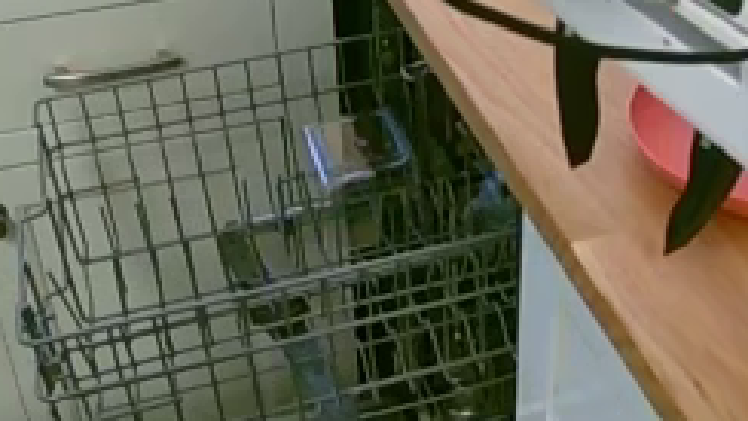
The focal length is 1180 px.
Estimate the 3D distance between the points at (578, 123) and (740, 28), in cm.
17.7
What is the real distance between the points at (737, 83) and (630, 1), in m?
0.076
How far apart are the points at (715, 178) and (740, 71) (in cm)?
7.9
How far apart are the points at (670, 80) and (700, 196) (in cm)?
6.6
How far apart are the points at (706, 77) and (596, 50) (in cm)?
10.1
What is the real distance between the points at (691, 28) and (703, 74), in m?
0.023
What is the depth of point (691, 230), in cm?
63.3
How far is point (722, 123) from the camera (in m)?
0.561
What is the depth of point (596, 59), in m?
0.654
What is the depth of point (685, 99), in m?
0.579
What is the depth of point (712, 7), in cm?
52.5
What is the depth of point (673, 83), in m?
0.582
